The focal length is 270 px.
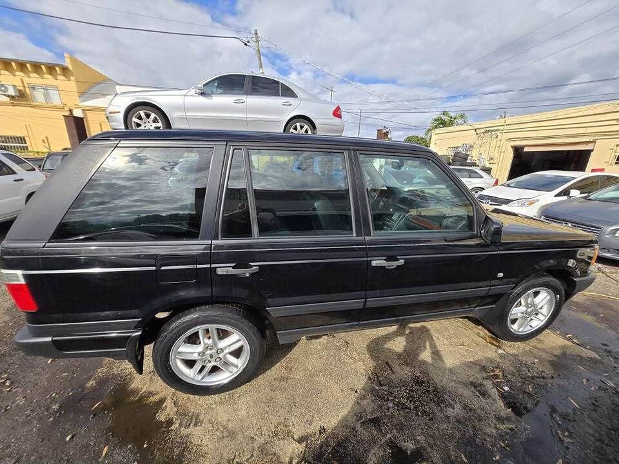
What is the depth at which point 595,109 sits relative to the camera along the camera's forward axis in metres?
13.4

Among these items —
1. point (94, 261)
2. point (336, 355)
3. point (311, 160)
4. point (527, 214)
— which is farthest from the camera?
point (527, 214)

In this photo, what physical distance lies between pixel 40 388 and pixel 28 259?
4.30ft

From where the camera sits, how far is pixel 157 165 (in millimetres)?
1777

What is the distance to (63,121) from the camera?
19.8m

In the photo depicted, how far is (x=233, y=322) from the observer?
1.88 meters

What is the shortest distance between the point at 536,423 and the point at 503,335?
93cm

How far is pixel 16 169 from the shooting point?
5305 millimetres

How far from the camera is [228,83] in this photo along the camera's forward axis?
398cm

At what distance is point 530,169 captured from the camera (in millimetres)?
19609

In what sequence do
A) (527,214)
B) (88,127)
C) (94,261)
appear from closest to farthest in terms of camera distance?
(94,261) → (527,214) → (88,127)

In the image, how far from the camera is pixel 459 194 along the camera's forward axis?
231 centimetres

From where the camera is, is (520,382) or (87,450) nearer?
(87,450)

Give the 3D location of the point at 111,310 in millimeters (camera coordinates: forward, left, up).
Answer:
(1697, 1257, -502)

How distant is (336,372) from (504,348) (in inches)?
70.5

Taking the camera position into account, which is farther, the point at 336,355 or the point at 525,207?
the point at 525,207

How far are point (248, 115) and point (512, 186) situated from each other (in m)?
8.29

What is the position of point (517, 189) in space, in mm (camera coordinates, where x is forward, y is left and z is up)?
(7742, -6032, 1244)

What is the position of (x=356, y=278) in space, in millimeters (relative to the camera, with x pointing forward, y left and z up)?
(2016, -358, -348)

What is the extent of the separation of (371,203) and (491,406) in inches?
71.8

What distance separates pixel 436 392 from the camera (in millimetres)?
2162

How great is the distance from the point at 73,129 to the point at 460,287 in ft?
54.1
